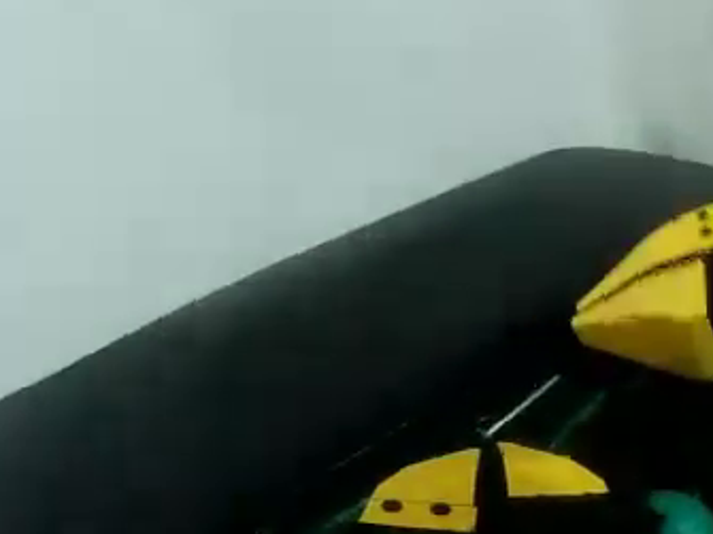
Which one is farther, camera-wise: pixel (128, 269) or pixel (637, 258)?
pixel (128, 269)

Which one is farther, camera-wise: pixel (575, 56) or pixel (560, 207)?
pixel (575, 56)

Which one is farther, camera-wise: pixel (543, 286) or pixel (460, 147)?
pixel (460, 147)

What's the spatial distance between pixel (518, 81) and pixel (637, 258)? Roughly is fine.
15 inches

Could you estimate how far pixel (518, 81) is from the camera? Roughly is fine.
17 inches

